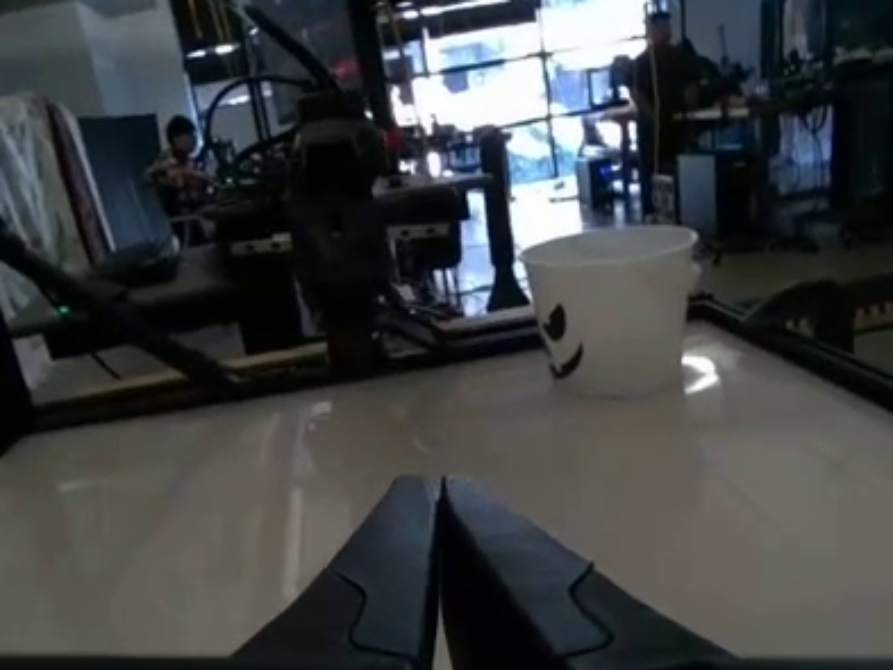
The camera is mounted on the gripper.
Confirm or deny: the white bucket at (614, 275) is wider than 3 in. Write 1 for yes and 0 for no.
1
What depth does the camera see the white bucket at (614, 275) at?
22.2 in
